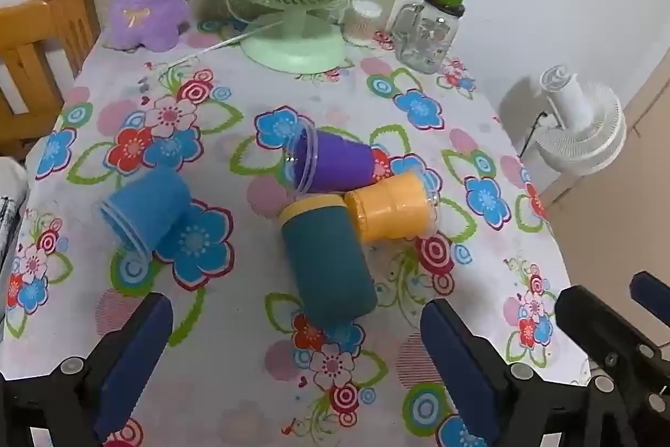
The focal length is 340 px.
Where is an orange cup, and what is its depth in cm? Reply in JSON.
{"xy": [398, 206], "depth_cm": 30.7}
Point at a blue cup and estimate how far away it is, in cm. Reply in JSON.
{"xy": [141, 211], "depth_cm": 26.8}
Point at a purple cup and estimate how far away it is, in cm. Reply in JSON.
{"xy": [323, 162], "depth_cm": 32.0}
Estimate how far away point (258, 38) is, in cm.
48.4
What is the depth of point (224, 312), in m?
0.29
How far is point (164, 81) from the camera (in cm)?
43.7
